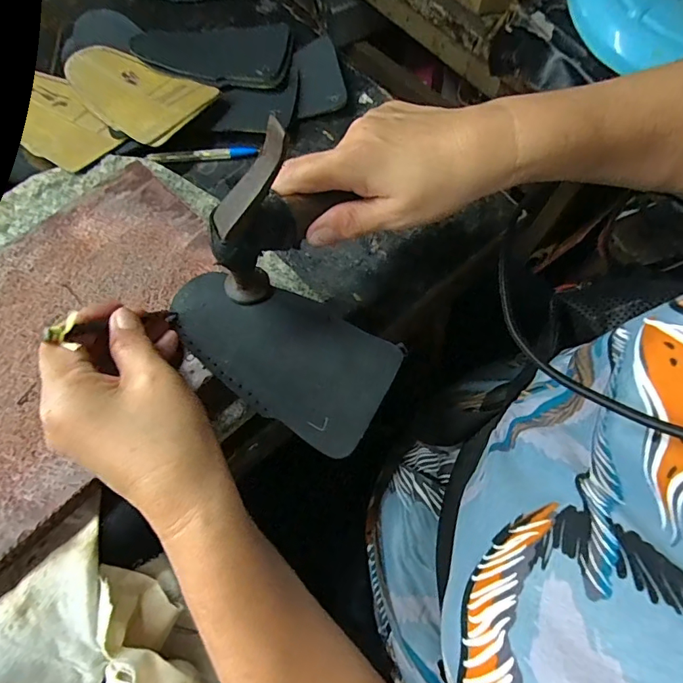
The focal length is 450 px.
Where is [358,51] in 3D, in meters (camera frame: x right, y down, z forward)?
(0.044, -0.759, 1.184)

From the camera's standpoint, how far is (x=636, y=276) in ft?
1.13

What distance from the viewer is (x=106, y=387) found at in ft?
0.72

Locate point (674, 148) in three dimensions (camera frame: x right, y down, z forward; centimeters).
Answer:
(19.1, -11.1, 26.0)

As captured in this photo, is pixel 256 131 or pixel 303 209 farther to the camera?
pixel 256 131

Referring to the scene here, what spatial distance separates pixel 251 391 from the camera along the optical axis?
0.28 meters

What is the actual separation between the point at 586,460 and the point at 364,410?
0.404 feet

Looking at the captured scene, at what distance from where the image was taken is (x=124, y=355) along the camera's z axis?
236 millimetres

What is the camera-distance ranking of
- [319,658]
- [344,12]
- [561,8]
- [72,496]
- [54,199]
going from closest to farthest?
[319,658] < [72,496] < [54,199] < [561,8] < [344,12]

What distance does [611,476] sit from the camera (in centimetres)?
21.3

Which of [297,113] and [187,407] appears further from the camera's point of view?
[297,113]

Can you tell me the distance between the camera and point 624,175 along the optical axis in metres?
0.28

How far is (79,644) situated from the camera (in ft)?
0.86

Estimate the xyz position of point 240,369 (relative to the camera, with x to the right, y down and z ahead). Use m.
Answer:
(-0.064, 0.018, 0.285)

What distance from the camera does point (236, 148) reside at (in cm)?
39.5

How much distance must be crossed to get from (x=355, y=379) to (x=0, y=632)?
0.794ft

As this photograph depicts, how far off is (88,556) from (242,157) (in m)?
0.32

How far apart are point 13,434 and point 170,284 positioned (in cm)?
13.0

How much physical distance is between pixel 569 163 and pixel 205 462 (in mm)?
255

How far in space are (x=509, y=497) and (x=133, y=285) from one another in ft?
0.89

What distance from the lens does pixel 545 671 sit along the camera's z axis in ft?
0.51

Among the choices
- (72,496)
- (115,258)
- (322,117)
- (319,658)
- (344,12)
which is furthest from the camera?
(344,12)

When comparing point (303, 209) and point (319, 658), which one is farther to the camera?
point (303, 209)
